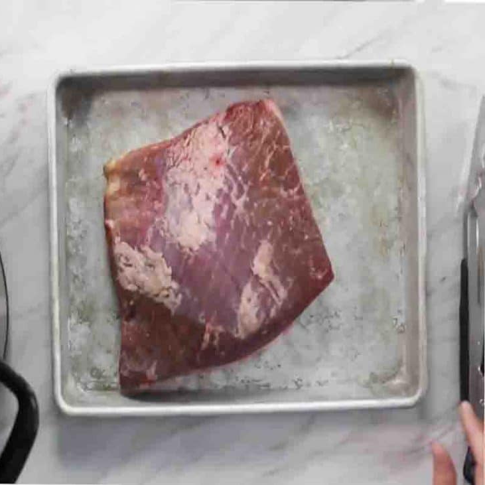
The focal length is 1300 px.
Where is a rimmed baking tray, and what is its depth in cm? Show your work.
Pixel: (347, 209)
Endpoints: (51, 207), (423, 256)
Span in the image = √((423 - 51)² + (256 - 207)²) = 375 px
True span ≈ 29.5 cm
Depth = focal length × true span / span in the image = 1300 × 29.5 / 375 = 102.3 cm
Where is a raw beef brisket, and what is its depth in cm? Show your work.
Pixel: (210, 245)
Endpoints: (168, 377), (255, 102)
Span in the image = √((255 - 168)² + (377 - 102)²) = 288 px
True span ≈ 21.6 cm
Depth = focal length × true span / span in the image = 1300 × 21.6 / 288 = 97.5 cm
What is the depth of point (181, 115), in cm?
102.1
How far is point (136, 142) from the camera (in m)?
1.023
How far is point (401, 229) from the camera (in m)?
1.018
